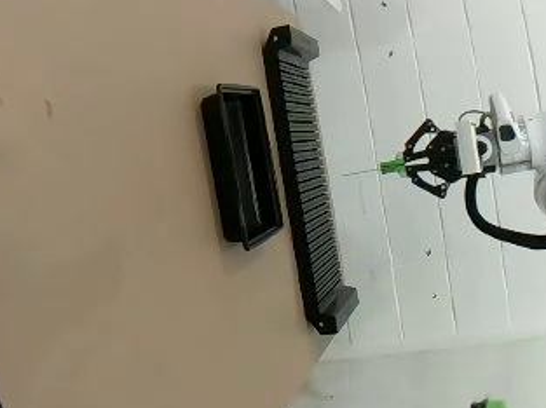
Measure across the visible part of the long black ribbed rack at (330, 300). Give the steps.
Physical size ≈ 47.1 cm
Edge pixels: (286, 27), (334, 332)
Apparent size = √((334 - 286)² + (332 - 27)²) = 309 px
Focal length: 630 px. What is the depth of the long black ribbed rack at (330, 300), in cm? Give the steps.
Distance = focal length × physical size / apparent size = 630 × 47.1 / 309 = 96.0 cm
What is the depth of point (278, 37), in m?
0.902
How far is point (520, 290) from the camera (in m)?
2.067
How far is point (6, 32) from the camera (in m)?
0.380
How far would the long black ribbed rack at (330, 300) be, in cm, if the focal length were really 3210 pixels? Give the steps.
Distance = focal length × physical size / apparent size = 3210 × 47.1 / 309 = 489.3 cm
